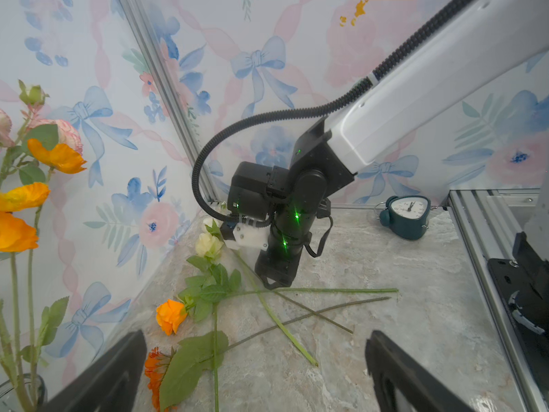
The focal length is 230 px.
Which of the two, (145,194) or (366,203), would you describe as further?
(366,203)

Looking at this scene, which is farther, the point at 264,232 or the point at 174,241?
the point at 174,241

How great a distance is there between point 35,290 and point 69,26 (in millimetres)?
475

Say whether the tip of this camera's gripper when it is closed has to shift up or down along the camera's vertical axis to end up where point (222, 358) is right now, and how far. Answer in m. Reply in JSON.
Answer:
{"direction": "down", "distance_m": 0.210}

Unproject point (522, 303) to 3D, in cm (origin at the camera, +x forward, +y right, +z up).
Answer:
(38.3, 37.6, -13.9)

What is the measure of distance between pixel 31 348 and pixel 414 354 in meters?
0.510

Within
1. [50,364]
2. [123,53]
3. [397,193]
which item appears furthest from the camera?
[397,193]

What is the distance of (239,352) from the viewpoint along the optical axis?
416mm

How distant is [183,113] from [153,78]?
10.9 centimetres

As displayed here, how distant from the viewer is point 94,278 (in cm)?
47.8

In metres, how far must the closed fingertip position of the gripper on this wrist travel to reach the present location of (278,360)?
0.362

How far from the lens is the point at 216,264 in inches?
22.43

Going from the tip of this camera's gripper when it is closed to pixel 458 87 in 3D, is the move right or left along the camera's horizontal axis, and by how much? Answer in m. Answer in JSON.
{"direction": "right", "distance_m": 0.150}

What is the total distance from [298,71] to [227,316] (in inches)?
20.82

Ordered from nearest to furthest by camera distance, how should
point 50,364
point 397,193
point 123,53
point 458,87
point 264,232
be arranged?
point 458,87 < point 264,232 < point 50,364 < point 123,53 < point 397,193

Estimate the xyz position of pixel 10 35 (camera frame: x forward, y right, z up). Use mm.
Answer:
(346, -433, 262)

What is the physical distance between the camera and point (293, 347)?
409 mm

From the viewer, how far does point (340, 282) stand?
0.487 m

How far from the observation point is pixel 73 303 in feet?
1.447

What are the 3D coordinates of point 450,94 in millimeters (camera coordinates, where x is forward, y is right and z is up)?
(197, 138, 83)

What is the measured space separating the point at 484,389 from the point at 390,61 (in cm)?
41.4

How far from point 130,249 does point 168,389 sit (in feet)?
1.116

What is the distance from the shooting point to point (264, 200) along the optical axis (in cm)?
31.4

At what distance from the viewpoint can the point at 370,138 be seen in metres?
0.228

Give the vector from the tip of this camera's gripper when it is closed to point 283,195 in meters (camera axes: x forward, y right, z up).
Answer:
(0.208, 0.018, 0.064)

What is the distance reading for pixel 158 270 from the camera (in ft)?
1.996

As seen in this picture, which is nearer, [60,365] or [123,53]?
[60,365]
